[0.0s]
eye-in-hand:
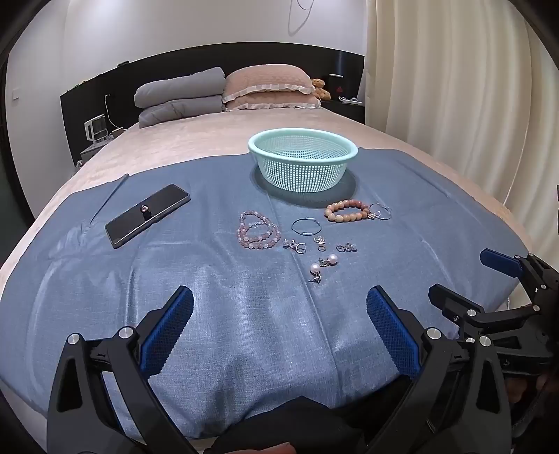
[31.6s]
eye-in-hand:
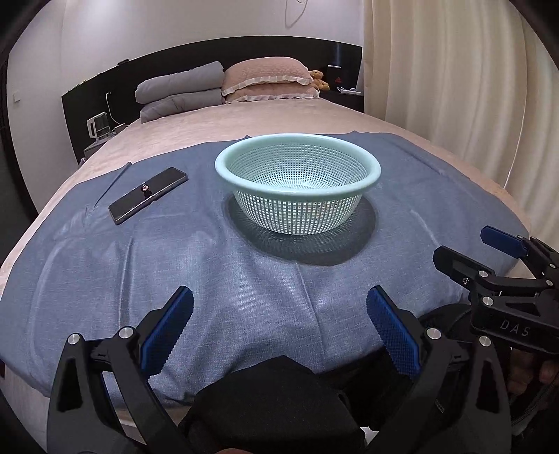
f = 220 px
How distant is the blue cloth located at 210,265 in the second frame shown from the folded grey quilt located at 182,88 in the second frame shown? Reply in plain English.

About 1418 mm.

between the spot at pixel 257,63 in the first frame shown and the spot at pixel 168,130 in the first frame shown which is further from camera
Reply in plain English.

Looks like the spot at pixel 257,63 in the first frame shown.

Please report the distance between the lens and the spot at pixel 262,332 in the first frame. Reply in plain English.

It's about 183 mm away.

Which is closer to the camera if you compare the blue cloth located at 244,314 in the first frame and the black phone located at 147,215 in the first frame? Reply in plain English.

That's the blue cloth.

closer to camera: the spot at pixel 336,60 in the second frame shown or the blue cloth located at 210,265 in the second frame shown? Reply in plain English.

the blue cloth located at 210,265 in the second frame shown

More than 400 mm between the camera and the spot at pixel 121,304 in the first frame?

No

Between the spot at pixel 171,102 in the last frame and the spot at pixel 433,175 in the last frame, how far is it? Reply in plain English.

Approximately 1470 mm.

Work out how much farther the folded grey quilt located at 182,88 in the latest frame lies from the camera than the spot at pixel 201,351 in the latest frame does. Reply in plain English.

About 943 mm further away.

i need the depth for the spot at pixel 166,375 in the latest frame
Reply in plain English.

It's about 139 mm away.

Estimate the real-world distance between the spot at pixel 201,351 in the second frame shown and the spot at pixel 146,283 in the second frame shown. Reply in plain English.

Somewhere around 102 mm.

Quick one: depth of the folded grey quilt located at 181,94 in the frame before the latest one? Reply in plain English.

I'd estimate 1097 mm.

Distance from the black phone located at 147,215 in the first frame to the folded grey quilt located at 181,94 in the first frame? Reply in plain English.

It's about 1225 mm.

